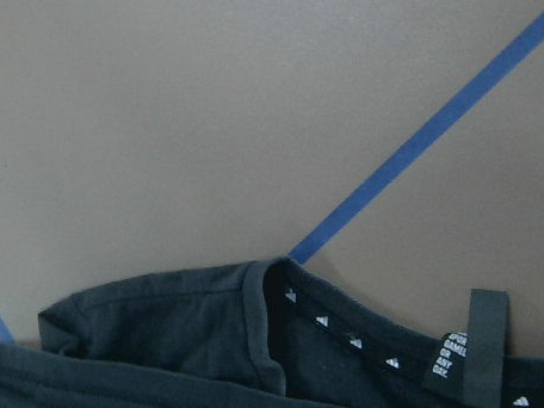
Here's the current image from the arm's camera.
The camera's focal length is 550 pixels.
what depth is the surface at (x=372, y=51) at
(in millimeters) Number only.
291
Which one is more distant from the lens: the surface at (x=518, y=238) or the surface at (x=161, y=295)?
surface at (x=161, y=295)
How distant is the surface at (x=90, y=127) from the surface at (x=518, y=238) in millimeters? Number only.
260
